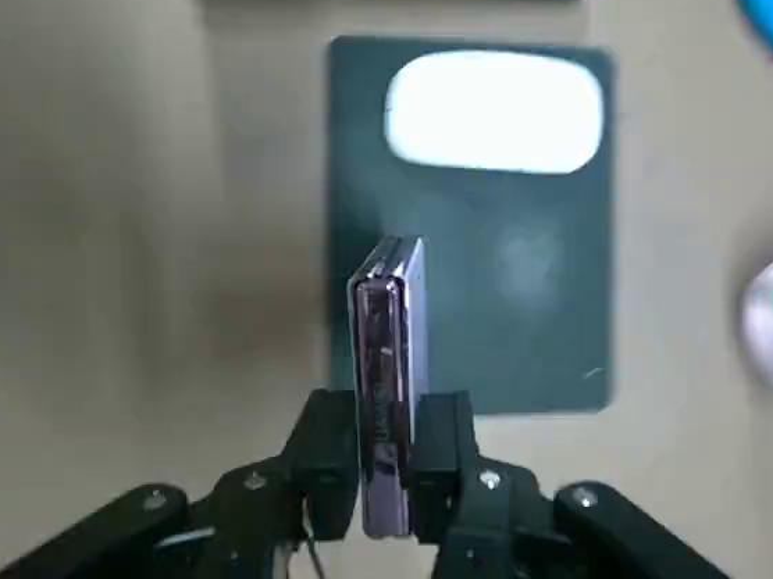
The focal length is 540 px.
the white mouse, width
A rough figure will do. 6 centimetres
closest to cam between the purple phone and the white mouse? the purple phone
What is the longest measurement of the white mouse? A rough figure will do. 12 centimetres
